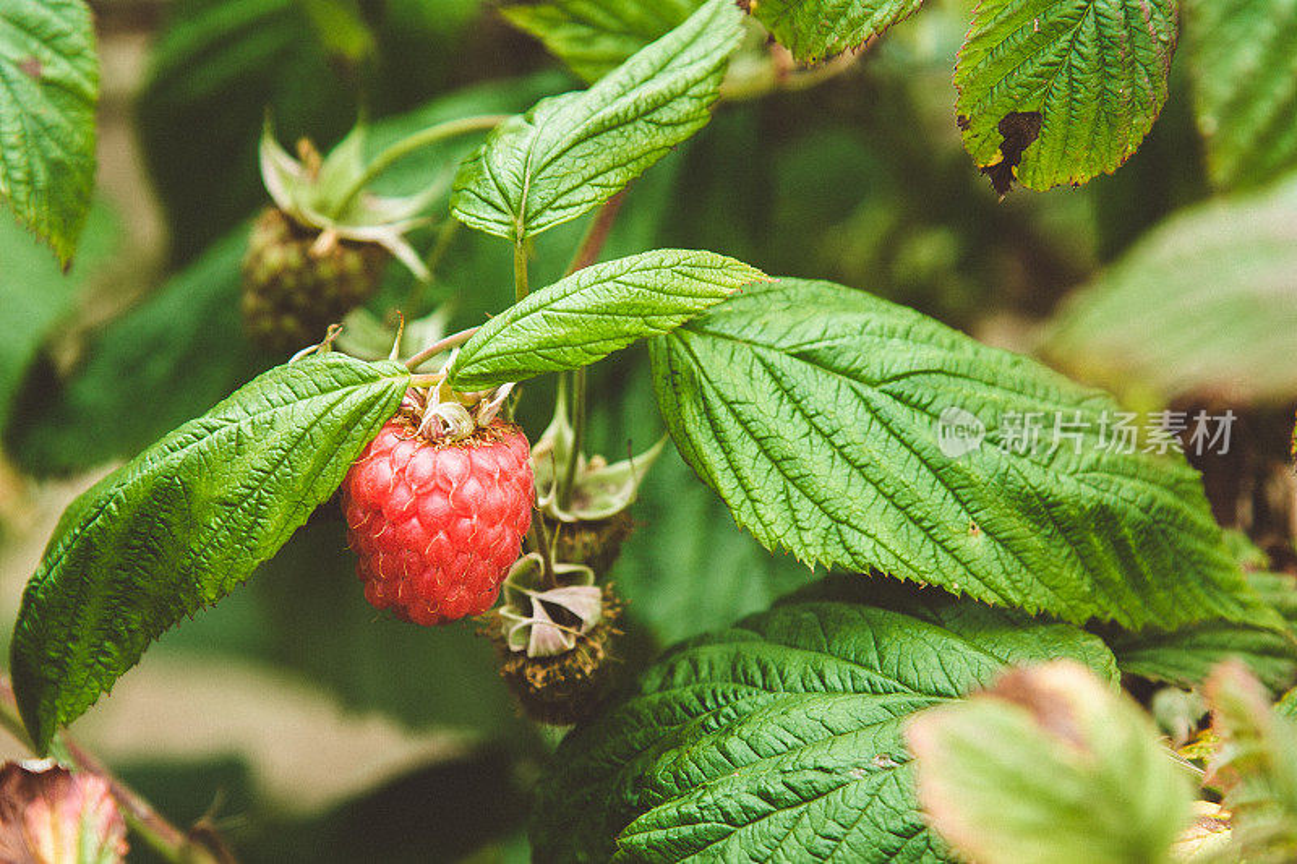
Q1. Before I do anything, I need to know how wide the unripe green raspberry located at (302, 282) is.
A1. 1.7 cm

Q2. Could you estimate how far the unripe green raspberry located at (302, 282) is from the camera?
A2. 16.0 cm

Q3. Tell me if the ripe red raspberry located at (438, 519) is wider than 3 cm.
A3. no

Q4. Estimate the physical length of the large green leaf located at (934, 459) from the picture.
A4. 6.9 cm

